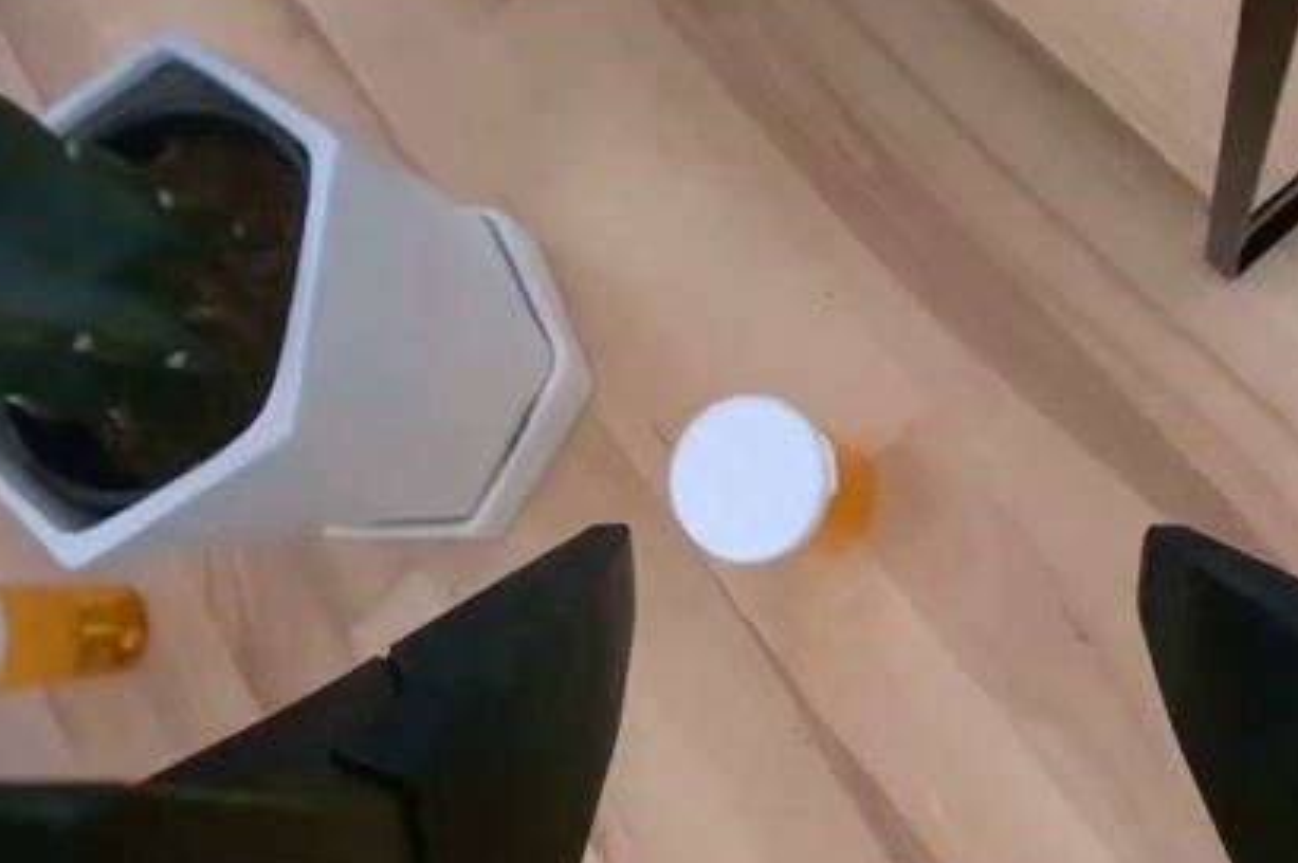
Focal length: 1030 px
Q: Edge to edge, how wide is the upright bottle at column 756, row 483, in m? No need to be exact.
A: My estimate is 0.04 m.
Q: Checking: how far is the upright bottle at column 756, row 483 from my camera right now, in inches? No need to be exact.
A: Looks like 11 in.
